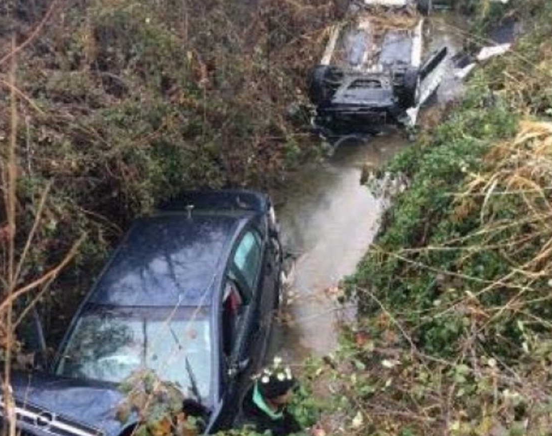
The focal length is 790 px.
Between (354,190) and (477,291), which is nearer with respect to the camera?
(477,291)

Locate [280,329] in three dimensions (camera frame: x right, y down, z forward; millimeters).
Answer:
(42, 990, 7001)

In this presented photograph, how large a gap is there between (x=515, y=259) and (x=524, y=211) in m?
0.35

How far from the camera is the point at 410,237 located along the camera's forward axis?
6.34 meters

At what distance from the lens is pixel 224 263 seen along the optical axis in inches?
228

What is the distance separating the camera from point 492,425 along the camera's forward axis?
3.61 meters

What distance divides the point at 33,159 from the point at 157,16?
257 cm

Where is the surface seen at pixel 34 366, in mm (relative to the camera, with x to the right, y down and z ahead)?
(-1681, 1035, 5508)

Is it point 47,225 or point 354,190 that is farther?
point 354,190

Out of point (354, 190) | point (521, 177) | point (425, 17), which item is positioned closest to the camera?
point (521, 177)

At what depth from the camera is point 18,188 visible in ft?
18.8

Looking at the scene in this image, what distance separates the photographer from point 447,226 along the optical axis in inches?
233

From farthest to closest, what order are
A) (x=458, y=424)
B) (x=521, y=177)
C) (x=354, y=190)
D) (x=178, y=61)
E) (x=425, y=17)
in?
(x=425, y=17) > (x=354, y=190) > (x=178, y=61) > (x=521, y=177) > (x=458, y=424)

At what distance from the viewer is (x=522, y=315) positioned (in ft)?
16.2

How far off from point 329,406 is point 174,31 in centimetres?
505

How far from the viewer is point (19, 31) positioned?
8.00 m

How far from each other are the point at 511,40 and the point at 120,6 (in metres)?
5.97

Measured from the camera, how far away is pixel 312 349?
6.84 meters

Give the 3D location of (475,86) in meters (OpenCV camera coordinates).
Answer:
(2.10, -1.38, 8.28)

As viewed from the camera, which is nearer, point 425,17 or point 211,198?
point 211,198

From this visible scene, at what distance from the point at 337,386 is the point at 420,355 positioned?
1.58ft

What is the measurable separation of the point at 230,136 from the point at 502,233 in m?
3.65

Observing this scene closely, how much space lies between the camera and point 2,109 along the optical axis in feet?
19.5
